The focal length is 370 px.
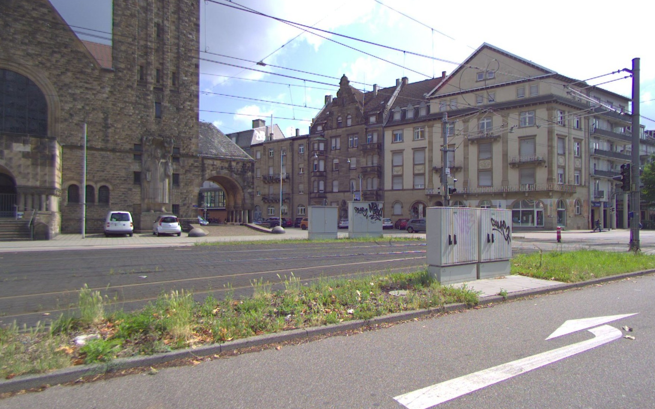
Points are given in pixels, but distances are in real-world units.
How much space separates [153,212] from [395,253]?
26245 millimetres

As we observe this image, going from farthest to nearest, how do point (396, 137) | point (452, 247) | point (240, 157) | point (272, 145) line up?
point (272, 145) → point (396, 137) → point (240, 157) → point (452, 247)

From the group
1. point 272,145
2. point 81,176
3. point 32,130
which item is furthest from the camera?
point 272,145

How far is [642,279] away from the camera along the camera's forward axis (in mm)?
8008

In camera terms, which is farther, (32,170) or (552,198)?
(552,198)

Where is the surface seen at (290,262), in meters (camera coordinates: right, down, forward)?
(-0.97, 1.46, 9.57)

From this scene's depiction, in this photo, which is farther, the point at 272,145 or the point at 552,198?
the point at 272,145

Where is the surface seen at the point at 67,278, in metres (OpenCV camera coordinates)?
(-5.11, 1.40, 7.28)

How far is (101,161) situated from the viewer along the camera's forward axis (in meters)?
30.8

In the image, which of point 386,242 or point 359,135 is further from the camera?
point 359,135

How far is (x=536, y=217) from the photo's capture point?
46.2 metres

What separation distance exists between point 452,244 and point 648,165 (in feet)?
242

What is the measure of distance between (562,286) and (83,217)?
1314 inches

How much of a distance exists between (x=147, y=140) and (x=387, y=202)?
119ft

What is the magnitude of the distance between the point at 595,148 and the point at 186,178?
52669mm

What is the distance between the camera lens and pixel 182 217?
111ft

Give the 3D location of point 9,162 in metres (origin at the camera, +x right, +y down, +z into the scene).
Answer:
(-21.32, -2.68, 25.01)

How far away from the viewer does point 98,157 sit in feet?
101

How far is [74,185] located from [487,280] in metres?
33.1

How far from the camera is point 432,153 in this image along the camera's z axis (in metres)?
54.0

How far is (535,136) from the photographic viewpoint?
152ft

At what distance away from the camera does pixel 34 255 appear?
11470 mm

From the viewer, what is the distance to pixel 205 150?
35.2 meters
